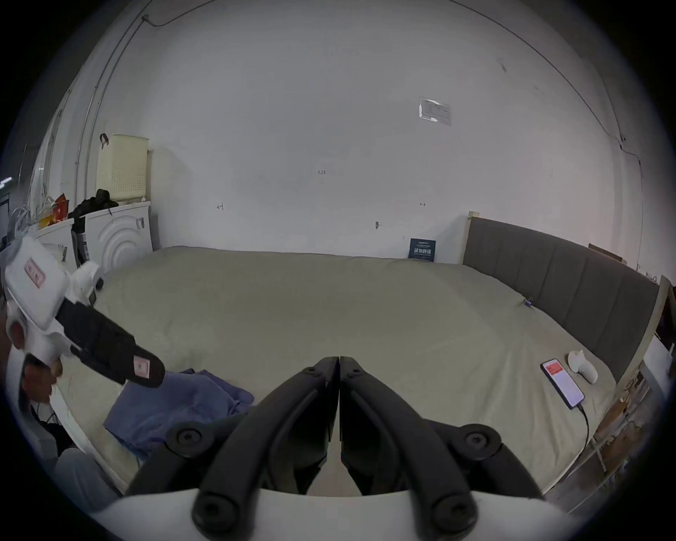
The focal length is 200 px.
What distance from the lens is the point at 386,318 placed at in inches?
20.34

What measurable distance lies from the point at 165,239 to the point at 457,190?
2.062m

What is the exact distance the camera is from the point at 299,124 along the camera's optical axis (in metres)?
0.928

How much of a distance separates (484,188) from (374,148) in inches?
31.30

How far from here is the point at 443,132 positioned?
0.930 meters

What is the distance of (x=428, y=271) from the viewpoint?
0.912 m

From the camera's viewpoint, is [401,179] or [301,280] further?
[401,179]

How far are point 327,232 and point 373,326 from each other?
2.514 ft

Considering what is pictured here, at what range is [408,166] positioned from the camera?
101.6cm

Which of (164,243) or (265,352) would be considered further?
(164,243)

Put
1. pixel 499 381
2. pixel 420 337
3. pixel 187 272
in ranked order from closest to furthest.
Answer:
pixel 499 381, pixel 420 337, pixel 187 272

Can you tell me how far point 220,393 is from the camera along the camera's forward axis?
22.4cm

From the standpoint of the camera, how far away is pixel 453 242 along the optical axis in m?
1.159

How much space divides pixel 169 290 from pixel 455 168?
5.158 ft

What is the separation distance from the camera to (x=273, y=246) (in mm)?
1157

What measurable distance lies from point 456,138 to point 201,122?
164.9cm

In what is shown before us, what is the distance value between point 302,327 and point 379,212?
2.838ft

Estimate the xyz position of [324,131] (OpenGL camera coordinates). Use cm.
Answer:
(-7.9, 78.4, -94.6)

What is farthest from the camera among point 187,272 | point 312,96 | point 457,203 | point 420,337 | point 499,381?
point 457,203

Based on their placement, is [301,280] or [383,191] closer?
[301,280]

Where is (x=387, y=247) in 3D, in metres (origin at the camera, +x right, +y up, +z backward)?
(0.294, 0.140, -1.175)

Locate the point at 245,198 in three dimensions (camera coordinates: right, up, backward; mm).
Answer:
(-552, 432, -1063)

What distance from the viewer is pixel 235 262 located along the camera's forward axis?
2.878ft
